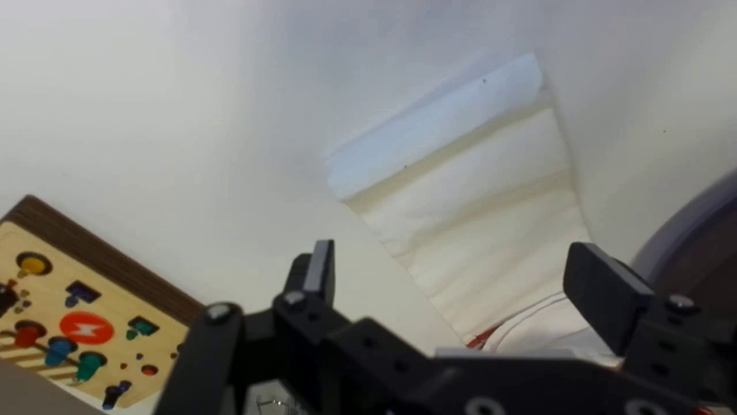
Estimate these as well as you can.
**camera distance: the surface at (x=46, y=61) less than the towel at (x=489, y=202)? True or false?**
true

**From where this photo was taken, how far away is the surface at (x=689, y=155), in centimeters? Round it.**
30 cm

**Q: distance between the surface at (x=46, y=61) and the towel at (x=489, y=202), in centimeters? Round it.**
29 cm

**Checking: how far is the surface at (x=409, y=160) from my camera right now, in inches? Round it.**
11 in

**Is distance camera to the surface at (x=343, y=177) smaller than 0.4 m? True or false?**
true

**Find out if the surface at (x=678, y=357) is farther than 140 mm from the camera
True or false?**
false

